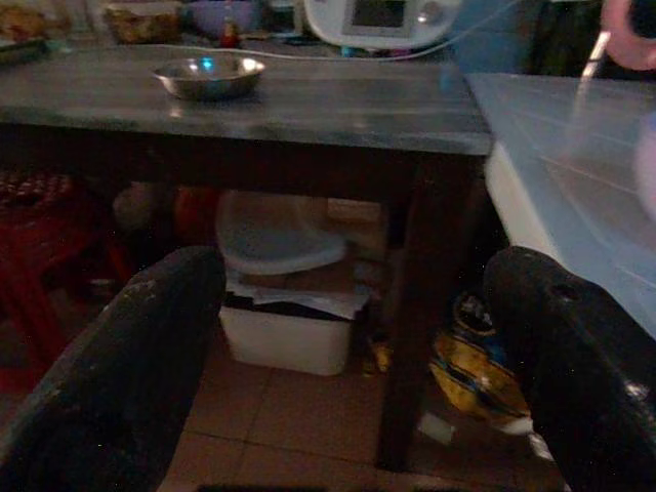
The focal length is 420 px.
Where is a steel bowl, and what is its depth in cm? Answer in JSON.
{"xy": [219, 82], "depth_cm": 45.7}
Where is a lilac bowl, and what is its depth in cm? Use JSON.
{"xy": [208, 14], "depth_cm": 81.3}
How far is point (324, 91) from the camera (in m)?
0.514
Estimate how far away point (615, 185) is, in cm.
31.2
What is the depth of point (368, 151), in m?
0.409
